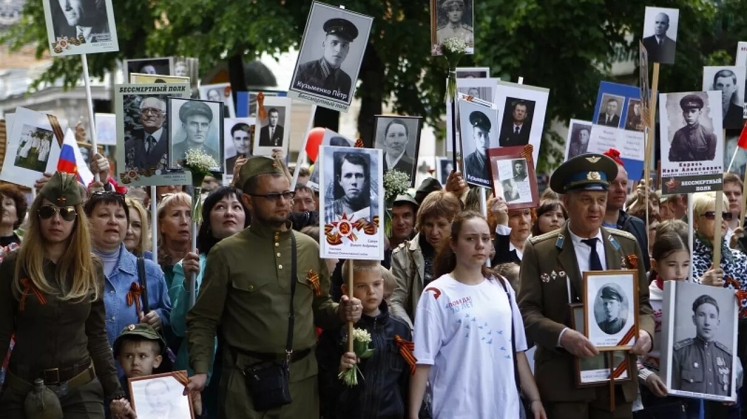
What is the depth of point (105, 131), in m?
14.477
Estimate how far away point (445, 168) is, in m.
14.688
